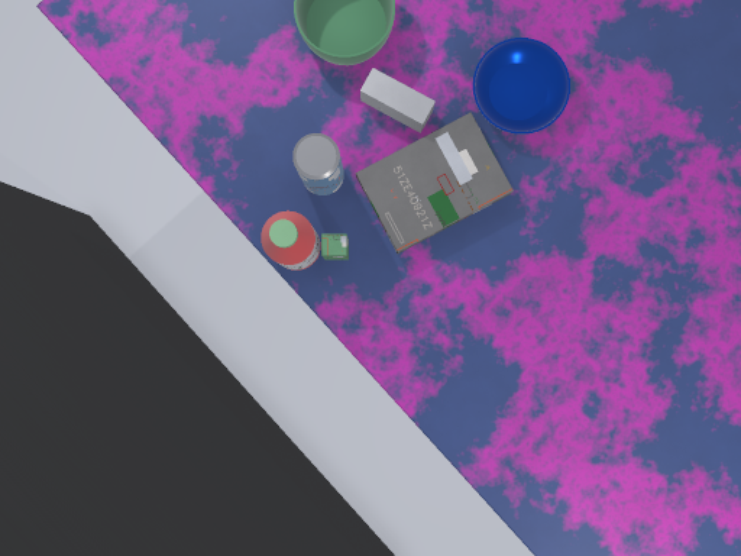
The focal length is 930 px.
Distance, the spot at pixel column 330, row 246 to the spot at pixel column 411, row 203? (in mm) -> approx. 122 millimeters
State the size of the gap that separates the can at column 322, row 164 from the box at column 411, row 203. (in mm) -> approx. 15 millimeters
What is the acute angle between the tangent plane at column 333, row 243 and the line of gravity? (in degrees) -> approx. 90 degrees
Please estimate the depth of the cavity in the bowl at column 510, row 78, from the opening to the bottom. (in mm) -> approx. 28 millimeters
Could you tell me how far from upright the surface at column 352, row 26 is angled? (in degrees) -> approx. 90 degrees
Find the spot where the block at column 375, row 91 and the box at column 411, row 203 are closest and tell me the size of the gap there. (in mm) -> approx. 10 millimeters
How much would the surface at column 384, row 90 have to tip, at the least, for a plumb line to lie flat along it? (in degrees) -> approx. 90 degrees
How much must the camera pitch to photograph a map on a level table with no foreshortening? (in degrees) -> approx. 3 degrees
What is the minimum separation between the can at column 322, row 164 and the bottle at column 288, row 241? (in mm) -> approx. 39 millimeters
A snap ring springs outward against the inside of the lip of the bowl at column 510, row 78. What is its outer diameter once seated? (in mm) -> approx. 115 millimeters
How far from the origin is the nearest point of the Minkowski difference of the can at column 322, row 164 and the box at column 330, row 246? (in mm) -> approx. 55 millimeters
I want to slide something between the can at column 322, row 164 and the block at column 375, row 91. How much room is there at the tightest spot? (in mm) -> approx. 79 millimeters
